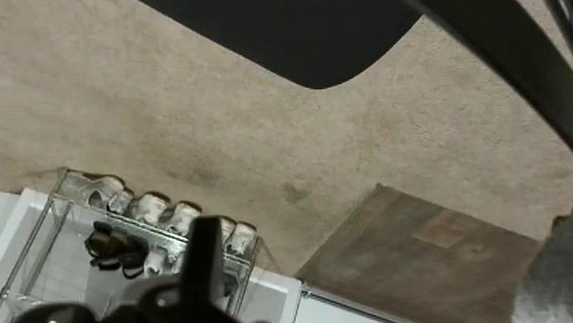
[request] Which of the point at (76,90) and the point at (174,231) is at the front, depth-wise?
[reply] the point at (76,90)
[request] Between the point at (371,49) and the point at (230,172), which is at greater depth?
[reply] the point at (230,172)
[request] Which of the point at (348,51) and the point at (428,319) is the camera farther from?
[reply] the point at (428,319)
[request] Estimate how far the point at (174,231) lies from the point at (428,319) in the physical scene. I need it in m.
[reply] 1.26m
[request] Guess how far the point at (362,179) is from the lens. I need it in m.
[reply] 1.88m
